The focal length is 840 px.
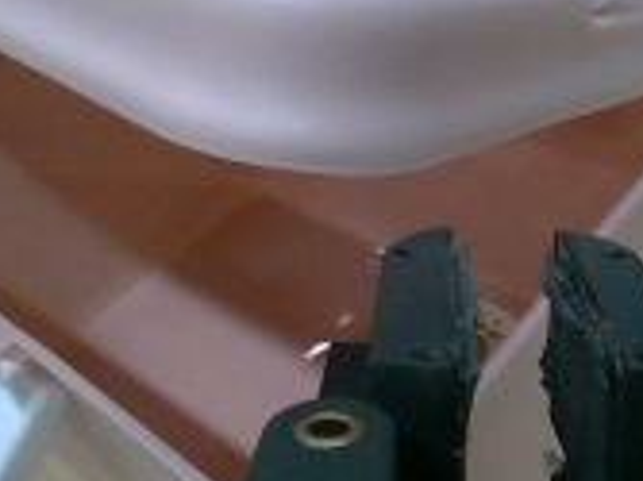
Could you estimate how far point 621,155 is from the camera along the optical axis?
0.23 m

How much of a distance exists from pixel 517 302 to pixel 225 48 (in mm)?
218

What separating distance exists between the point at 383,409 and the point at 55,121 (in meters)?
0.27

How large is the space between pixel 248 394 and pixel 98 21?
0.698 feet

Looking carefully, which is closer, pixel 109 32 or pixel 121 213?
pixel 109 32

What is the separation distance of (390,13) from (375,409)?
0.06 metres

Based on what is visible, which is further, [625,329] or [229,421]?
[229,421]

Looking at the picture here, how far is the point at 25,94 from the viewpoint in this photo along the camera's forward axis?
305mm

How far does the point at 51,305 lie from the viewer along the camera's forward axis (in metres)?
0.35

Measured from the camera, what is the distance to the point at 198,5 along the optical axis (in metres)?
0.12

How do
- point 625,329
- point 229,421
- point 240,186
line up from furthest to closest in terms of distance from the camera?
point 240,186, point 229,421, point 625,329

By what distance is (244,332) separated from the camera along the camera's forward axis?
34.5cm

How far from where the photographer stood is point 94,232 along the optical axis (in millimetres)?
349

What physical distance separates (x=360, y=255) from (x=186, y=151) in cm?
8.6

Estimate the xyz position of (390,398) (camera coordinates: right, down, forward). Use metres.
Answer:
(0.006, 0.013, 0.071)

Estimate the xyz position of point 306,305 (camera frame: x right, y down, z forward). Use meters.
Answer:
(-0.005, 0.027, 0.349)

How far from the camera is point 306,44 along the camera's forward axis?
0.11 metres

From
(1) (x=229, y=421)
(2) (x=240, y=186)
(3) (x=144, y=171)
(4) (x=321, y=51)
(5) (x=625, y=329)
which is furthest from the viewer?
(2) (x=240, y=186)

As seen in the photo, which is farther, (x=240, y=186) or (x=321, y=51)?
(x=240, y=186)

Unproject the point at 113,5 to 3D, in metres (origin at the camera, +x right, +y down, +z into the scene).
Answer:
(-0.030, -0.035, 0.128)

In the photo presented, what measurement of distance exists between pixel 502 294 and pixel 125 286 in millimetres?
162

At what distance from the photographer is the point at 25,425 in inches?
7.59

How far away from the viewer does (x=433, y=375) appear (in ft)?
0.23
